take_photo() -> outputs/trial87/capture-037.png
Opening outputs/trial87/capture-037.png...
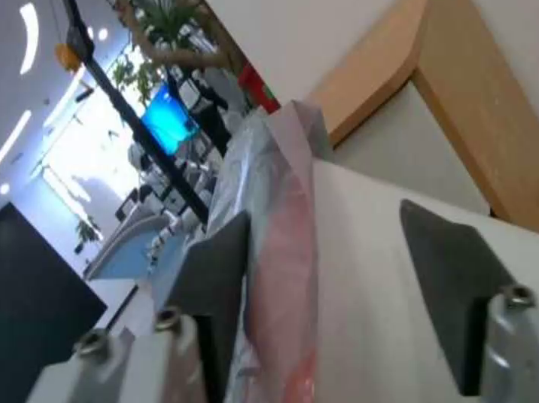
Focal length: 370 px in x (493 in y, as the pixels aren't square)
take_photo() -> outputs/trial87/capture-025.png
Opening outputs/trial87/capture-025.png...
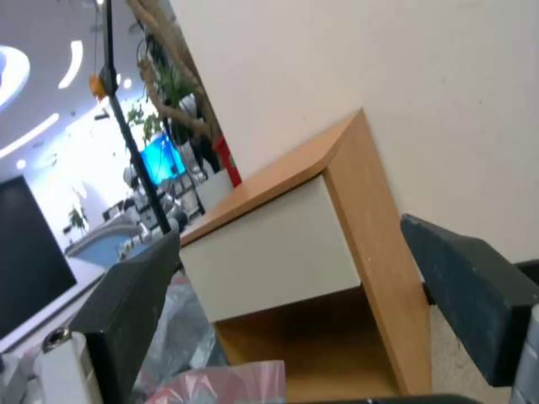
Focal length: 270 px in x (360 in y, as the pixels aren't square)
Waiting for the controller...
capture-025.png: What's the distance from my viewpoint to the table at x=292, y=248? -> Depth: 19 inches.
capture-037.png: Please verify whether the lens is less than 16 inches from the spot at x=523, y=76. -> nope
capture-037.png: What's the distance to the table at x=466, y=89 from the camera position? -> Looks like 18 inches.
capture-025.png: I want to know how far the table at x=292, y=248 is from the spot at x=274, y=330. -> About 16 inches, straight-line.
